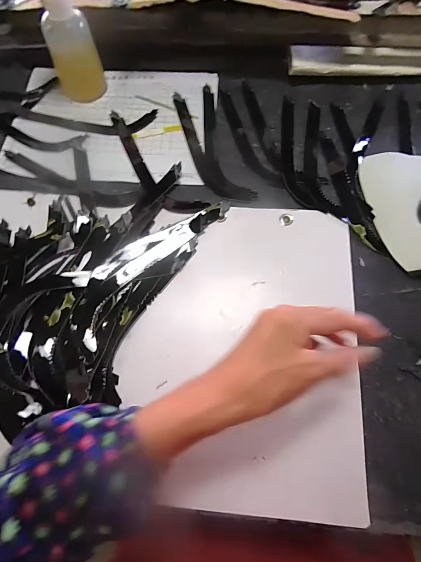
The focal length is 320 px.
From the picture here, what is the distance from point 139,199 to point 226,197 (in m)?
0.111

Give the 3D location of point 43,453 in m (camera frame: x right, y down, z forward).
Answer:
(-0.107, 0.111, 0.205)

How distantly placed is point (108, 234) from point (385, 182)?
34.8 centimetres

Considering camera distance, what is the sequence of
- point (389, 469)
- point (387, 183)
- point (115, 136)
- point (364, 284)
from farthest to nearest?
point (115, 136), point (387, 183), point (364, 284), point (389, 469)

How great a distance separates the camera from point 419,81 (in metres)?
0.478

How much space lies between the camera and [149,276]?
363 millimetres

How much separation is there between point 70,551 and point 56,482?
4.3 centimetres

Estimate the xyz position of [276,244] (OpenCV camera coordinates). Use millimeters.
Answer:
(79, -43, 380)

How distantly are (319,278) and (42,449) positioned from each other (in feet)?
0.985

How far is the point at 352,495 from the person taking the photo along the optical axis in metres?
0.288

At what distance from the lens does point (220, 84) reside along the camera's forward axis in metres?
0.485

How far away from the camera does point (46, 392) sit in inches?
11.92

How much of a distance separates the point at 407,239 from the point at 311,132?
7.90 inches

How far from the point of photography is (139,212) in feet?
1.295

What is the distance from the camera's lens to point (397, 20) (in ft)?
1.458

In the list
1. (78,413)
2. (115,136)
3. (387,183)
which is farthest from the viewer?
(115,136)

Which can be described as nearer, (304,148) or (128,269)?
(128,269)

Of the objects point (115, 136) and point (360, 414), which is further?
point (115, 136)

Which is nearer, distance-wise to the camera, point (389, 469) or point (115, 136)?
point (389, 469)

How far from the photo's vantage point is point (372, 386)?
315 millimetres

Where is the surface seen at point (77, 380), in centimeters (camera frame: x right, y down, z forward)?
(-12.8, 9.5, 30.6)

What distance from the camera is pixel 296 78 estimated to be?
489mm

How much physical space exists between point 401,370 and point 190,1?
50.5 cm
